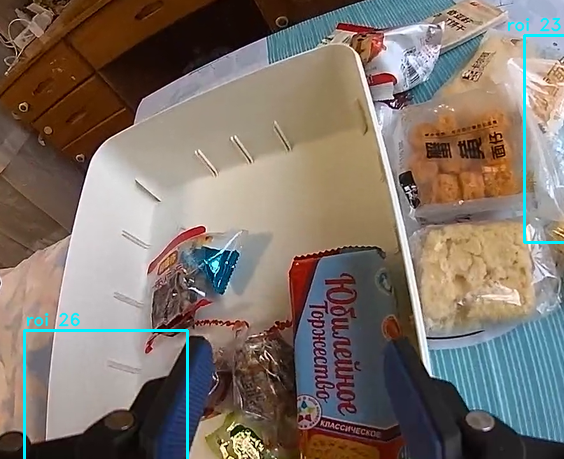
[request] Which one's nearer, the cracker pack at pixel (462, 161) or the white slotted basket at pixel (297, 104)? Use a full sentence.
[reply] The nearer to the camera, of the cracker pack at pixel (462, 161) and the white slotted basket at pixel (297, 104), is the cracker pack.
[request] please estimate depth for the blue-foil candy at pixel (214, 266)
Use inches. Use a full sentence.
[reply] The blue-foil candy at pixel (214, 266) lies at roughly 11.3 inches from the camera.
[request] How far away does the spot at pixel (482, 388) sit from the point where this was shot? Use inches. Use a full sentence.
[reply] Seen from the camera, the spot at pixel (482, 388) lies at a depth of 7.7 inches.
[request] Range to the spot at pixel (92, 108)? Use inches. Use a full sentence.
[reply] The spot at pixel (92, 108) lies at roughly 42.5 inches from the camera.
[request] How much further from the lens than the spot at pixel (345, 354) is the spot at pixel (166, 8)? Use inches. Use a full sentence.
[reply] The offset in depth of the spot at pixel (166, 8) relative to the spot at pixel (345, 354) is 25.5 inches.
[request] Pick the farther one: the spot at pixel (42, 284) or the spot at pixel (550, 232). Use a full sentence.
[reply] Between the spot at pixel (42, 284) and the spot at pixel (550, 232), the more distant from the lens is the spot at pixel (42, 284).
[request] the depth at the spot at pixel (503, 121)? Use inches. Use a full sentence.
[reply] From where the picture was taken, the spot at pixel (503, 121) is about 8.5 inches away.
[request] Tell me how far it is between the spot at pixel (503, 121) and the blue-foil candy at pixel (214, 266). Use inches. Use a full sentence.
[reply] The estimated distance from the blue-foil candy at pixel (214, 266) to the spot at pixel (503, 121) is 9.0 inches.
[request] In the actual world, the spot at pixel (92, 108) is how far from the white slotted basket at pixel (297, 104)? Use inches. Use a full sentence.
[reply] The direct distance between the spot at pixel (92, 108) and the white slotted basket at pixel (297, 104) works out to 40.5 inches.
